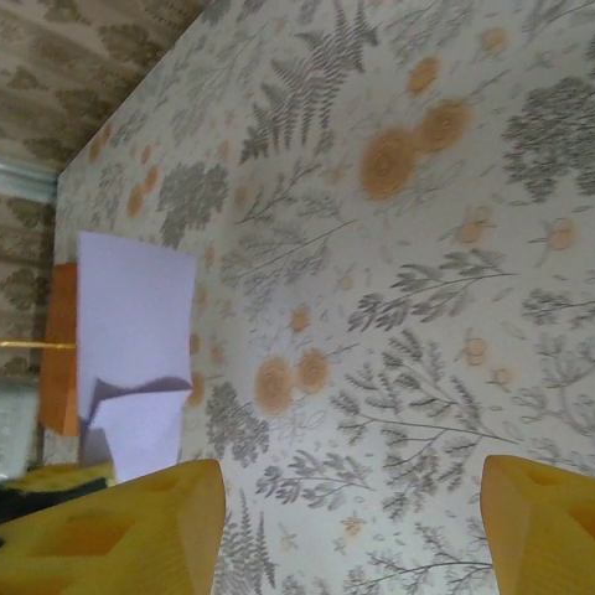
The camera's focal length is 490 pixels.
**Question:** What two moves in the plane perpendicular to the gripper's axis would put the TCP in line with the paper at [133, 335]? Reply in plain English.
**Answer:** The sideways and vertical offset from the gripper's axis to the paper at [133, 335] is 13.3 centimeters to the left and 7.7 centimeters down.

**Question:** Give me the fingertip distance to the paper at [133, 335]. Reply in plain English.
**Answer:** The Euclidean distance from the gripper fingertips to the paper at [133, 335] is 24.8 centimeters.

